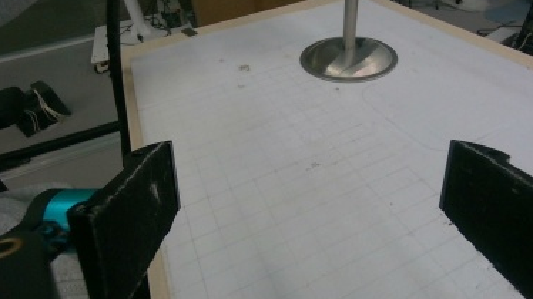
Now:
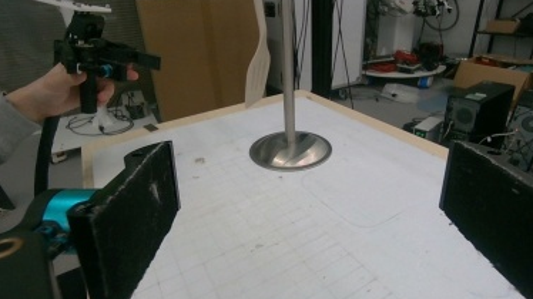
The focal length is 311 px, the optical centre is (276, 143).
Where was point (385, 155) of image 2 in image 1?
[465, 67]
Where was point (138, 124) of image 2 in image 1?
[176, 30]
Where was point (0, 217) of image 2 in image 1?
[60, 122]
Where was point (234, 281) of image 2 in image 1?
[289, 200]
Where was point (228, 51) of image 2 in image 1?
out of view
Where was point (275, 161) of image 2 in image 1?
[329, 71]
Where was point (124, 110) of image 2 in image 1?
[161, 18]
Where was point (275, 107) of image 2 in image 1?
[328, 8]
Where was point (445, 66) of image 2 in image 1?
out of view
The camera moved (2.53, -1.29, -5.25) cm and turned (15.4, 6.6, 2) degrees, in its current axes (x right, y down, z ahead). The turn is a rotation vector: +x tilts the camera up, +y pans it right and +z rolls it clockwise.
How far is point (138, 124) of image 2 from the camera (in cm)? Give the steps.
Same point in image 1: (176, 30)
Lens distortion: small
Corrected for the turn = (176, 30) rotated by (-15.4, -6.6, -2) degrees = (139, 119)
Parallax in y = 119 - 124 = -5 px, too small to triangulate
Depth by eye ≈ 228.9 cm
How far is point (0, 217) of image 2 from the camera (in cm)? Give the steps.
Same point in image 1: (60, 122)
Lens distortion: small
Corrected for the turn = (60, 122) rotated by (-15.4, -6.6, -2) degrees = (-3, 218)
Parallax in x = -3 - 0 = -3 px, too small to triangulate
Depth by eye ≈ 155.0 cm
